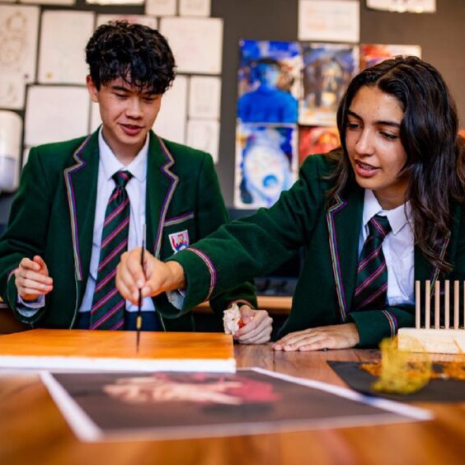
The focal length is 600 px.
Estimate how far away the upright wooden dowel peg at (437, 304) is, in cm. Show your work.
Endpoints: (437, 280), (437, 328)
True size: about 9.5 cm
Apparent size = 328 - 280 = 48 px
Depth = focal length * true size / apparent size = 600 * 9.5 / 48 = 118.8 cm
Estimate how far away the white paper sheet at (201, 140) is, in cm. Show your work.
Endpoints: (215, 119), (215, 162)
True size: about 24.8 cm
Apparent size = 162 - 119 = 43 px
Depth = focal length * true size / apparent size = 600 * 24.8 / 43 = 346.0 cm
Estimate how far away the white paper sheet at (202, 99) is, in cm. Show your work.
Endpoints: (204, 76), (204, 118)
True size: about 24.2 cm
Apparent size = 118 - 76 = 42 px
Depth = focal length * true size / apparent size = 600 * 24.2 / 42 = 345.7 cm
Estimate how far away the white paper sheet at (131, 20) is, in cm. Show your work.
Endpoints: (96, 20), (157, 22)
True size: about 35.5 cm
Apparent size = sqrt((157 - 96)^2 + (22 - 20)^2) = 61 px
Depth = focal length * true size / apparent size = 600 * 35.5 / 61 = 349.2 cm
